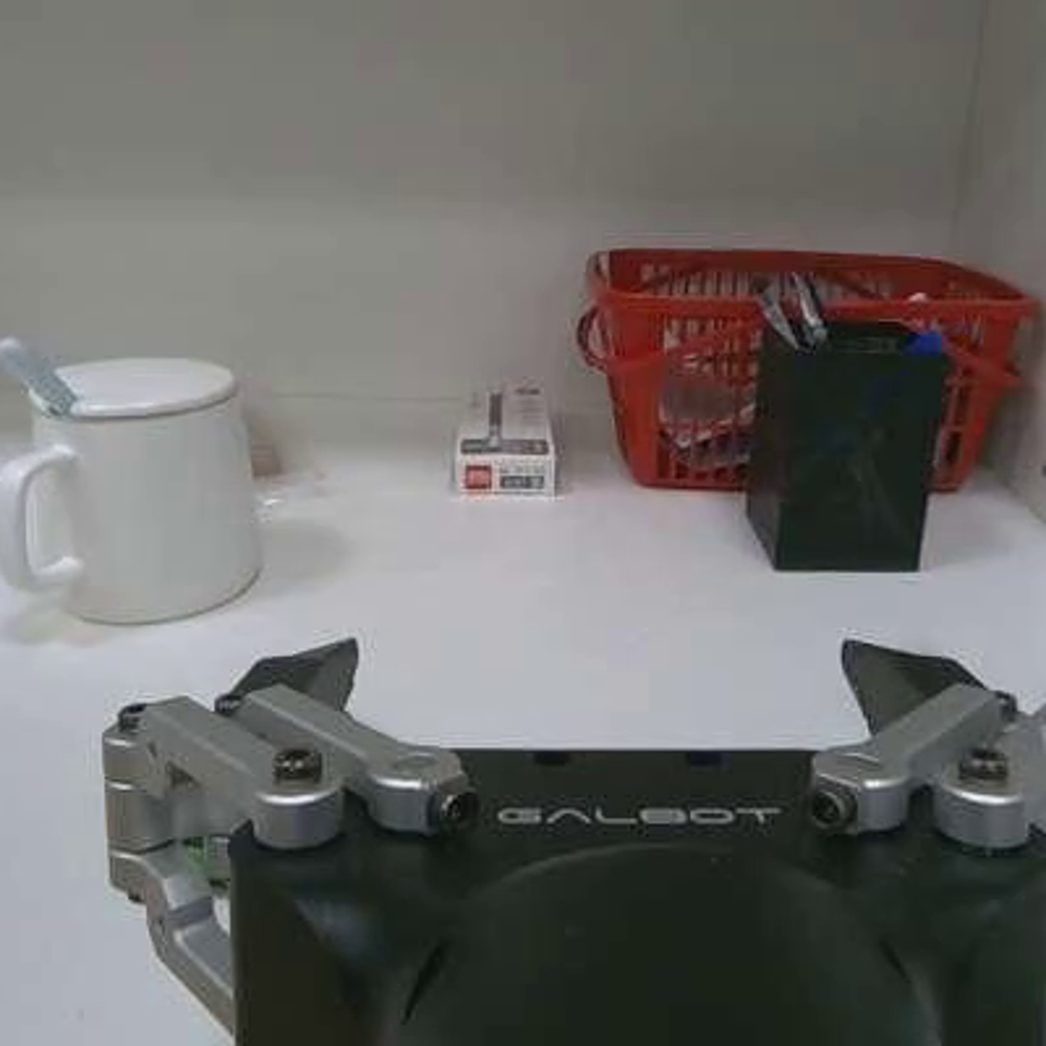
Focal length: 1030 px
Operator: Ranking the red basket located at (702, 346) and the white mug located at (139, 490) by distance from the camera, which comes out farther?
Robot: The farther one is the red basket.
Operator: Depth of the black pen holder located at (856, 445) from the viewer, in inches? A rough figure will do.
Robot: 19 in from the camera.
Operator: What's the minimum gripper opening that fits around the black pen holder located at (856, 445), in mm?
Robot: I'd estimate 84 mm.
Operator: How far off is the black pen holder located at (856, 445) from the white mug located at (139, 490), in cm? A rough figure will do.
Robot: Looks like 31 cm.
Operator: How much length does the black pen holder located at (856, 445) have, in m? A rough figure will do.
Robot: It comes to about 0.12 m.
